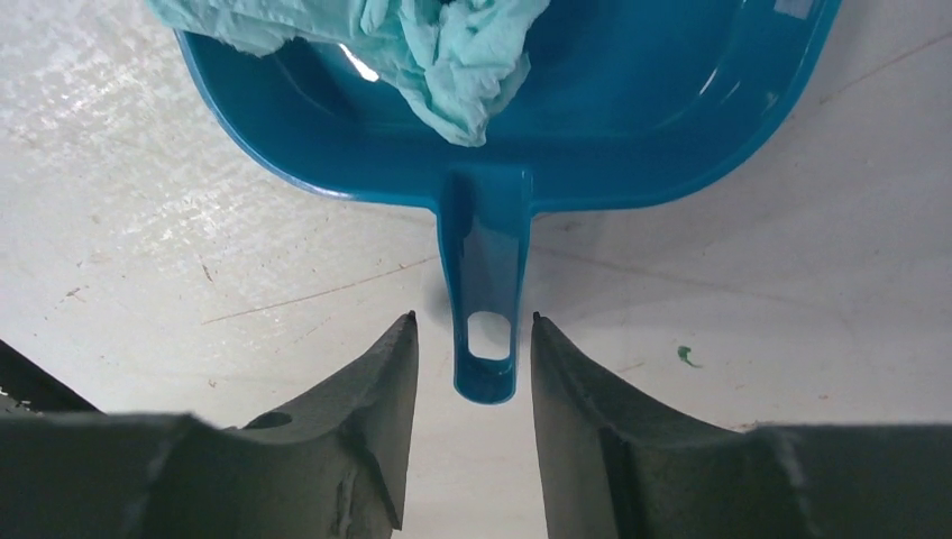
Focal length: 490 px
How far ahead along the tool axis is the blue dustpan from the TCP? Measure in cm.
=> 1.8 cm
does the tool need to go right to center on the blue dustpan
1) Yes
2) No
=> 1)
